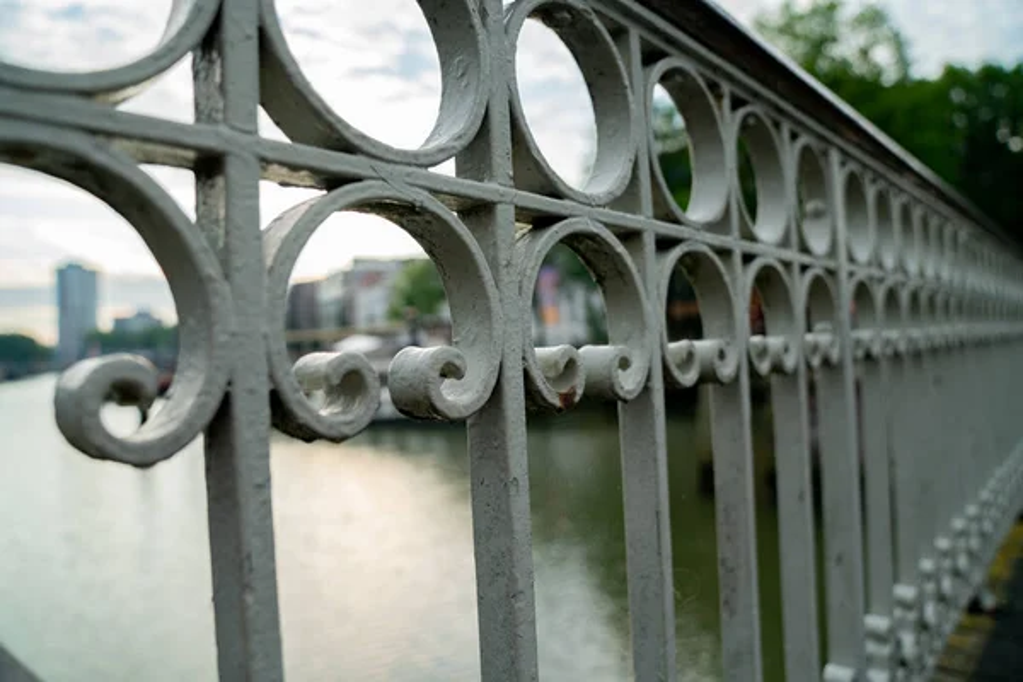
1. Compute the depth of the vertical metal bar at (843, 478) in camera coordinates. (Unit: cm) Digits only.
179.0
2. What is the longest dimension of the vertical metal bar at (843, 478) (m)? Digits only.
0.850
